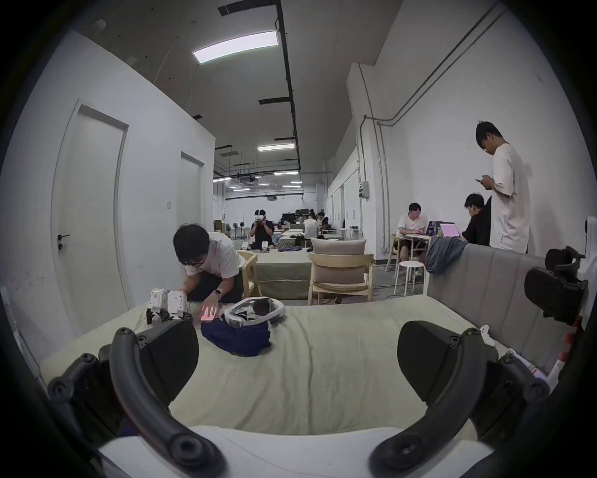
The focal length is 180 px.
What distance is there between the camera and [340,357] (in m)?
0.54

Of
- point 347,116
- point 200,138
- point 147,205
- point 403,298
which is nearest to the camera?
point 403,298

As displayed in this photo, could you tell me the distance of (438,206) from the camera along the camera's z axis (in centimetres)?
219.3

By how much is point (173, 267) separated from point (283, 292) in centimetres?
173.9

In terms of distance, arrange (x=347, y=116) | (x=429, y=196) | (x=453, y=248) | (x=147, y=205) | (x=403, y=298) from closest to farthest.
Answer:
(x=453, y=248) < (x=403, y=298) < (x=147, y=205) < (x=429, y=196) < (x=347, y=116)

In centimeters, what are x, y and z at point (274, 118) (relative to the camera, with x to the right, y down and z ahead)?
(-98.0, -487.4, 602.1)

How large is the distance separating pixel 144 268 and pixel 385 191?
14.240 feet

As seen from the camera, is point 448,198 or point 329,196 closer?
point 448,198

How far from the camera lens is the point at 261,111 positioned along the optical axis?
17.891 feet

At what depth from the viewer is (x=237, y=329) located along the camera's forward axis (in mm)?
660

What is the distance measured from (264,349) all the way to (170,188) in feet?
8.79

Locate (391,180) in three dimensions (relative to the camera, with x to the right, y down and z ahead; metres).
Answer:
(1.965, -1.266, 3.312)

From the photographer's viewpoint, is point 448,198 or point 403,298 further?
point 448,198

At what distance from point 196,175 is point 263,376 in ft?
11.60

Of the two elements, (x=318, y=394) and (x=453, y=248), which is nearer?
(x=318, y=394)

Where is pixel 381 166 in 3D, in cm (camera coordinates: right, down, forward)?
(176.2, -156.6, 332.7)

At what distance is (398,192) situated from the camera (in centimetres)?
330.4

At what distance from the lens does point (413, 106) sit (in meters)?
2.22

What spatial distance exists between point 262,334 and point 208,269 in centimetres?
71.7

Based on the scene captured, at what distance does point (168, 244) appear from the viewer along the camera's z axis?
2.17 metres

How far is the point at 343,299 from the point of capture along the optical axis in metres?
2.04

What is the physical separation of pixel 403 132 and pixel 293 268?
11.481 ft

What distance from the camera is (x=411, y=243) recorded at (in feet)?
8.03
